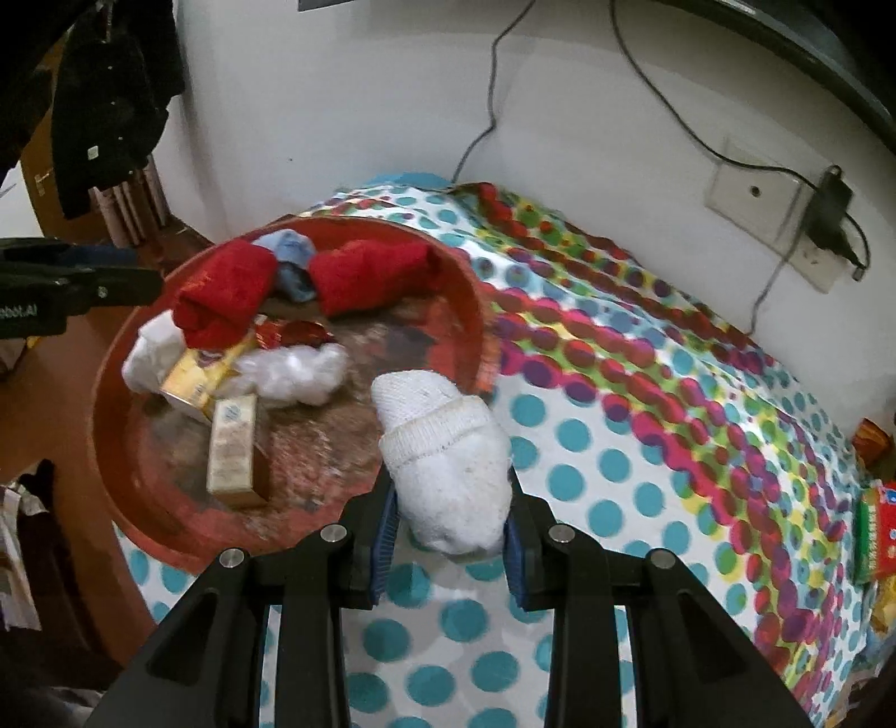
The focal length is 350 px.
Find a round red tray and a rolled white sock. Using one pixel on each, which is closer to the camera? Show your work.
Round red tray: at (476, 313), depth ≈ 23.5 cm
Rolled white sock: at (442, 453), depth ≈ 9.8 cm
Compare the depths: 9.8 < 23.5
Closer: rolled white sock
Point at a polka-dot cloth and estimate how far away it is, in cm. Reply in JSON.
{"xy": [644, 448], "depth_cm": 20.9}
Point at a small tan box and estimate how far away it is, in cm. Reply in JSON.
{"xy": [233, 448], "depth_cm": 16.3}
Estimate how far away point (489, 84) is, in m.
0.29
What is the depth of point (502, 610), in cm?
14.8
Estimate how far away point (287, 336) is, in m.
0.21
